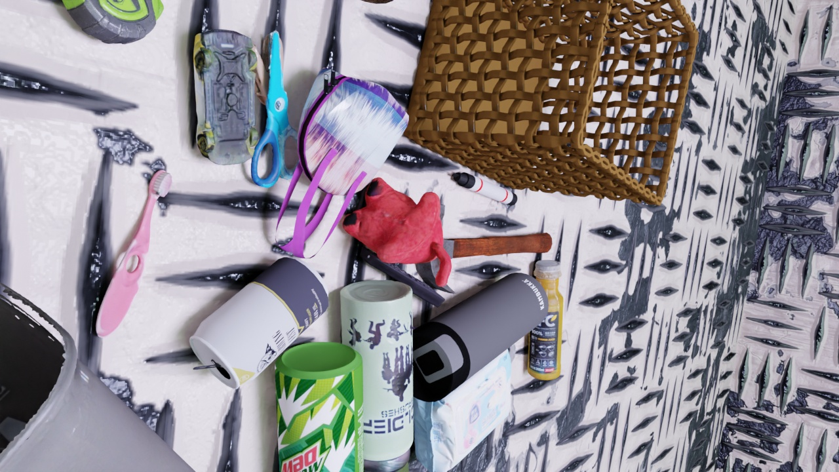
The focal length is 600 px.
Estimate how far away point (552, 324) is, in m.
0.920
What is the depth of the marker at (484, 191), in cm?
79.4
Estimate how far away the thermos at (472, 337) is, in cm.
76.0
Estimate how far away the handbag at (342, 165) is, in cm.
56.2
